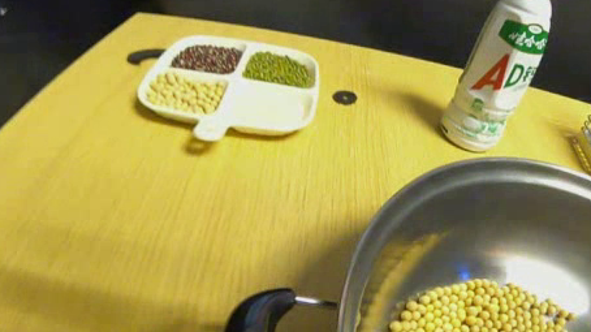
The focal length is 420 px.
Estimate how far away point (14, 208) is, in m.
0.217
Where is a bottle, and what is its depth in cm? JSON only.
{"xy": [507, 54], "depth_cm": 33.5}
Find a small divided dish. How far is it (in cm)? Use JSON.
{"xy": [263, 106], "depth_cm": 35.6}
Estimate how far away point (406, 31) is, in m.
0.622
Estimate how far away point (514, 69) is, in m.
0.341
